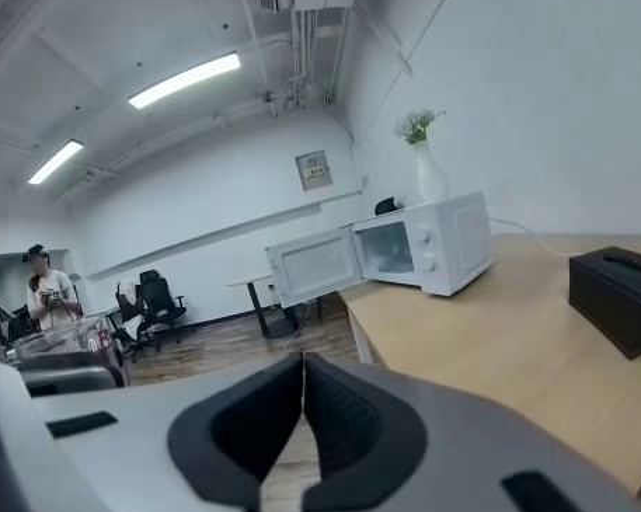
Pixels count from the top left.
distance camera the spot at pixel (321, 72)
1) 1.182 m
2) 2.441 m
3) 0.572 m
2

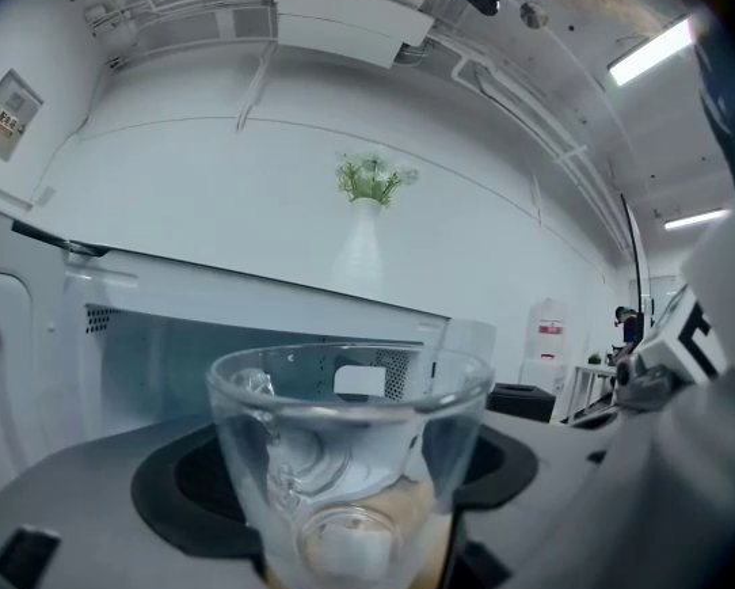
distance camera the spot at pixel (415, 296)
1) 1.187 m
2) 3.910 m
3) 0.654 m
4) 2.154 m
1

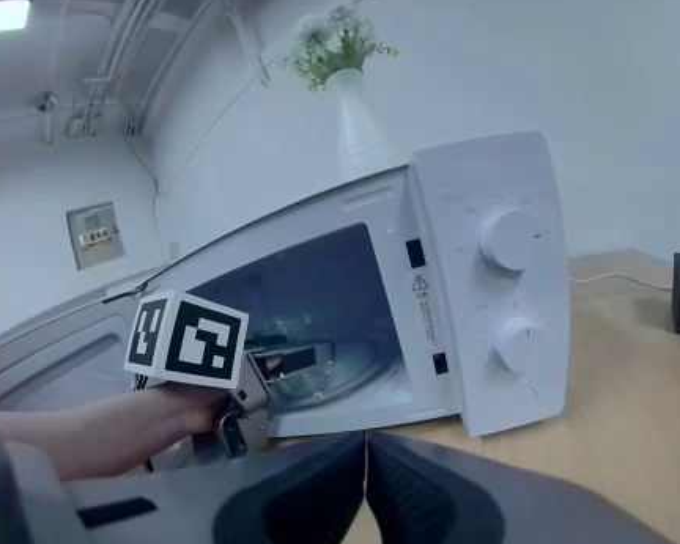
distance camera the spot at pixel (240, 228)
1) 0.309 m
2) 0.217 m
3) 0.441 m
2

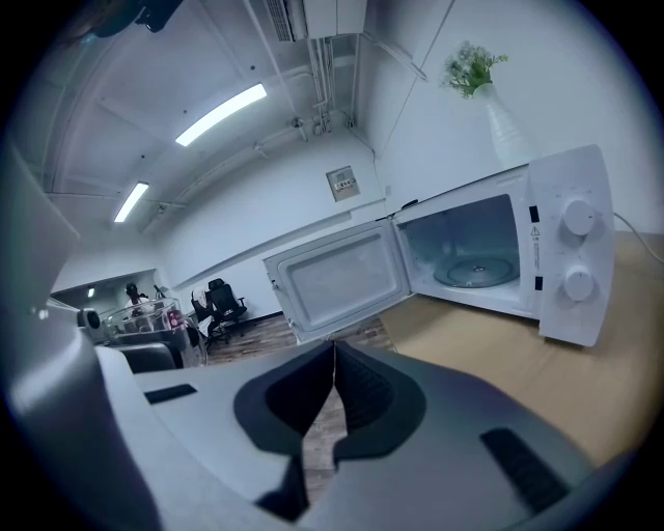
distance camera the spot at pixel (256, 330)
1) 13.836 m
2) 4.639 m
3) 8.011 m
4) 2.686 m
4

